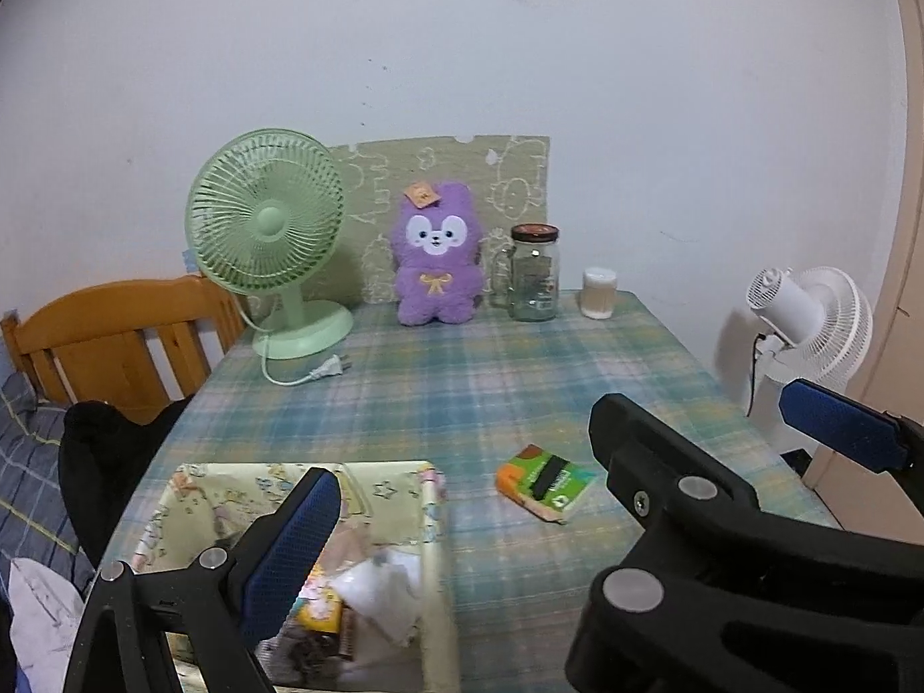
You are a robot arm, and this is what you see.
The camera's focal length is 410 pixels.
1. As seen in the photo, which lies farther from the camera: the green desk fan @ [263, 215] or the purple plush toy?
The purple plush toy.
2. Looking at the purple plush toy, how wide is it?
12.7 centimetres.
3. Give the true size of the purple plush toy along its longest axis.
18.0 centimetres.
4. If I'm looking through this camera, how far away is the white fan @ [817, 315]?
61.6 centimetres.
